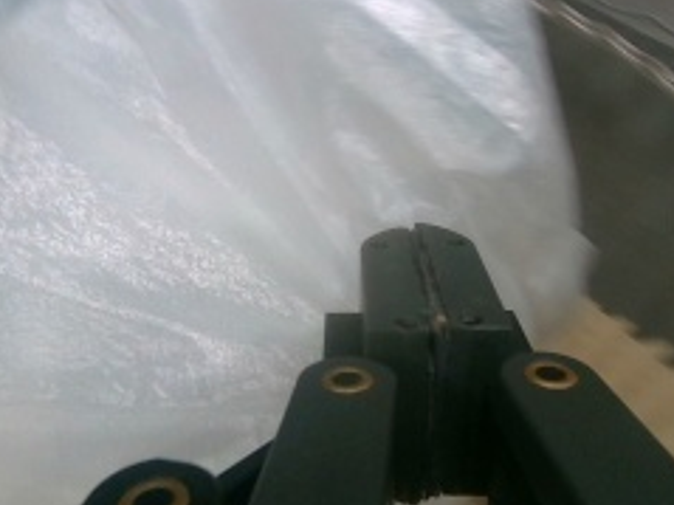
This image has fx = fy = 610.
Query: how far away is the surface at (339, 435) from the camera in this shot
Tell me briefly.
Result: The distance between the lens and the surface at (339, 435) is 0.063 m.
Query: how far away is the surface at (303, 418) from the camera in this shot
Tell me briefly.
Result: The distance between the lens and the surface at (303, 418) is 0.066 m.
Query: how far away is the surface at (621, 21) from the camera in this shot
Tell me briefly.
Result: The distance between the lens and the surface at (621, 21) is 1.386 m.
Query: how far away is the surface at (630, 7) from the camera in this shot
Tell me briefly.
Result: The distance between the lens and the surface at (630, 7) is 1.410 m.
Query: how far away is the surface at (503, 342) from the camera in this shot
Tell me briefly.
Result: The distance between the lens and the surface at (503, 342) is 0.082 m.
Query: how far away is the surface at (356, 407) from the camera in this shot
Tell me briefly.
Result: The distance between the lens and the surface at (356, 407) is 0.067 m.
